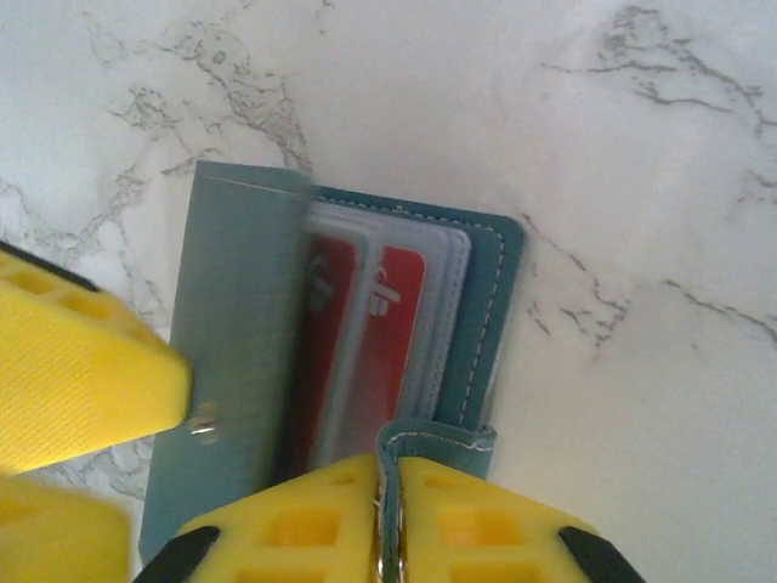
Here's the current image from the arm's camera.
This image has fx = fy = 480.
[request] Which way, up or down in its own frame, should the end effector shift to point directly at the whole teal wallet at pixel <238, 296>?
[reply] up
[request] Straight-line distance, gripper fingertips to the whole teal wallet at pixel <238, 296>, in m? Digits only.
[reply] 0.049
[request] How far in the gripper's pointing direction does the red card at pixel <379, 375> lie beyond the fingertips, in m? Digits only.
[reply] 0.016
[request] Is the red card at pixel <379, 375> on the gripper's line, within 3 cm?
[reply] Yes.
